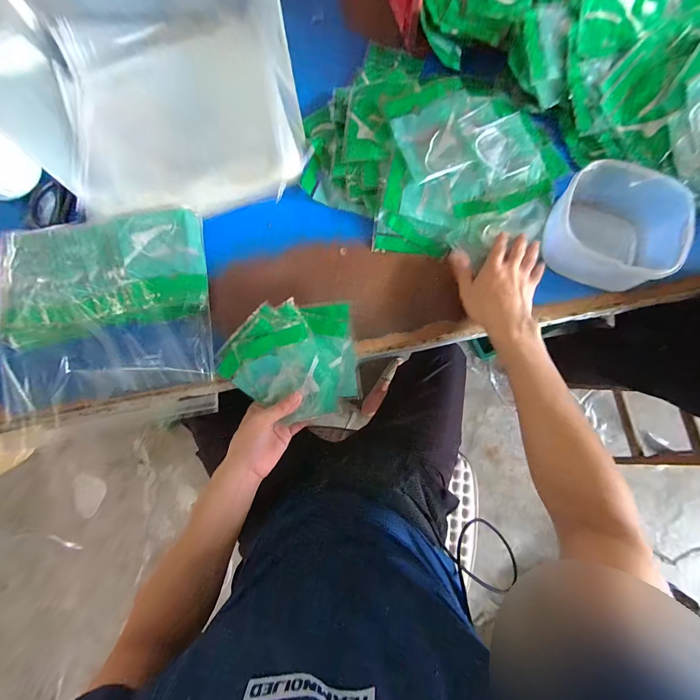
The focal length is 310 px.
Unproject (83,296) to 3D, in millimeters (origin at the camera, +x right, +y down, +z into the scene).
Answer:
(-335, -68, 384)

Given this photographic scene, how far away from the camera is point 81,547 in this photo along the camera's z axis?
1068mm

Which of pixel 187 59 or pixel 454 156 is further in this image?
pixel 187 59

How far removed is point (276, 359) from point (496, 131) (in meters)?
0.472

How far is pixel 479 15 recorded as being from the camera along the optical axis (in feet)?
1.604

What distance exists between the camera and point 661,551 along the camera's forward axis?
98.5 cm

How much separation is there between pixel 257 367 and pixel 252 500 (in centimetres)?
17.7

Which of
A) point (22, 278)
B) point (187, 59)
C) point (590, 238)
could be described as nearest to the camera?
point (22, 278)

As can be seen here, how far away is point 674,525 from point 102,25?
1.908 metres

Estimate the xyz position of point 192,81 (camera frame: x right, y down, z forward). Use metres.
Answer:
(-0.308, -0.525, 0.597)

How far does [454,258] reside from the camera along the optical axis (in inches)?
17.14

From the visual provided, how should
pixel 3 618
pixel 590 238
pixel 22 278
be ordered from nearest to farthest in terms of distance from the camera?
pixel 22 278 < pixel 590 238 < pixel 3 618

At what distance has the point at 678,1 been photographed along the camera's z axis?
0.481 meters

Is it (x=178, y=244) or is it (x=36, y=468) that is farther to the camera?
(x=36, y=468)

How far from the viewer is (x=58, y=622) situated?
1.034m

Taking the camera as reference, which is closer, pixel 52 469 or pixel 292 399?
pixel 292 399

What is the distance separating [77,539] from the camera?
3.512ft

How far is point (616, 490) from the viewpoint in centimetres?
29.9

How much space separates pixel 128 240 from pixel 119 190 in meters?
0.134

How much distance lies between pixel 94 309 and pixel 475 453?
3.714 feet

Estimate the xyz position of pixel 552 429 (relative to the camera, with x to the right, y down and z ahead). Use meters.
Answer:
(0.222, 0.087, 0.336)

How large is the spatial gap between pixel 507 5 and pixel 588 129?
0.759 ft

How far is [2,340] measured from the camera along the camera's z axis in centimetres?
39.1
